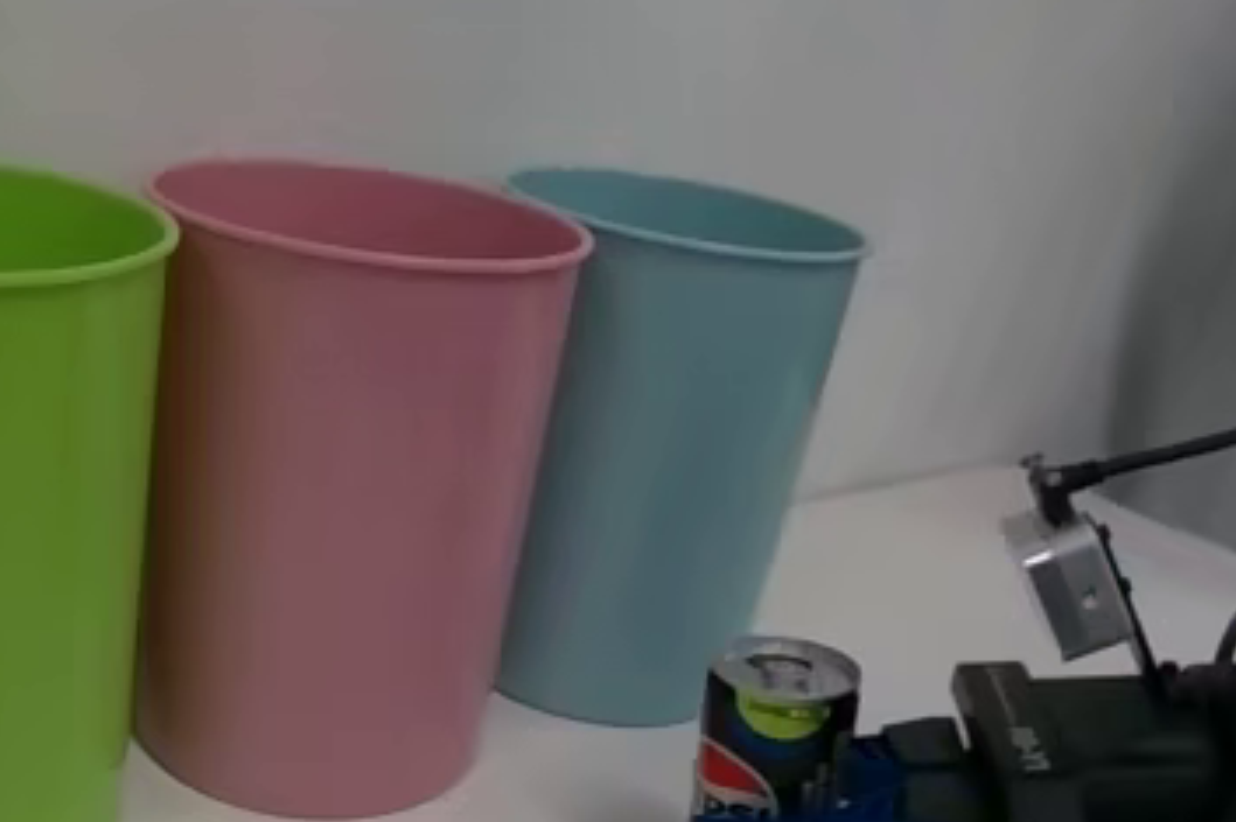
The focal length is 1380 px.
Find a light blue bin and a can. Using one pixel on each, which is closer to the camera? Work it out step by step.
Light blue bin: pixel (698, 358), depth ≈ 55.9 cm
Can: pixel (768, 729), depth ≈ 43.3 cm
Comparison: 43.3 < 55.9
Closer to the camera: can
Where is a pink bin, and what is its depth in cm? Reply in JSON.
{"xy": [348, 417], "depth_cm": 45.3}
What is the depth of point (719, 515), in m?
0.60
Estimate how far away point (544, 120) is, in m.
0.65
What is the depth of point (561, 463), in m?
0.59
